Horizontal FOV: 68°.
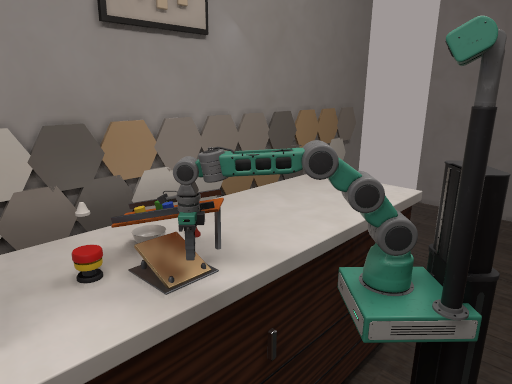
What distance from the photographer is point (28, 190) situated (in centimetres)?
156.2

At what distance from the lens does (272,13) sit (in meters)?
2.42

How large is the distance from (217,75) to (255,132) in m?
0.46

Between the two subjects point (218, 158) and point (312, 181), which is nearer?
point (218, 158)

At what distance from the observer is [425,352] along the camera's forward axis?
1.27 meters

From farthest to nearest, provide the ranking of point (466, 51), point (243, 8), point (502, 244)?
point (502, 244)
point (243, 8)
point (466, 51)

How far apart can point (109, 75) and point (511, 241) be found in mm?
4078

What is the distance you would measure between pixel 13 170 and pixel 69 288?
2.279ft

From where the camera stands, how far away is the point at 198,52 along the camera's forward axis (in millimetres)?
2070

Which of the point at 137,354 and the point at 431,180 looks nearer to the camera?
the point at 137,354

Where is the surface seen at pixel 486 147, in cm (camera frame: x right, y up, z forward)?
(53.8, 10.4, 88.6)

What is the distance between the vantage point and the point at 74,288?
1097mm

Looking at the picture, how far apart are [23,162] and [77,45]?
1.775 feet

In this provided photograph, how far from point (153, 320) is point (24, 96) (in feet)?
3.65

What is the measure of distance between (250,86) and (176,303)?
5.565 ft

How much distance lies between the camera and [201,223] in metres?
1.11

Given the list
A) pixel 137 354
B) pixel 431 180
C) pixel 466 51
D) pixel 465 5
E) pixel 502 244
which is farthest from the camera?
pixel 431 180

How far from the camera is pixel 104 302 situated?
102.8 centimetres

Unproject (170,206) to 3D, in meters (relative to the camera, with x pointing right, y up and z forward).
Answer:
(-0.280, -0.047, 1.243)

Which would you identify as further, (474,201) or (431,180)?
(431,180)

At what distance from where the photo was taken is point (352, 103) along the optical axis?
3363 millimetres

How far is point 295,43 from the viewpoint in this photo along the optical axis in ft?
8.68

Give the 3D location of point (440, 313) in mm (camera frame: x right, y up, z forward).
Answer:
(489, -322, 1006)
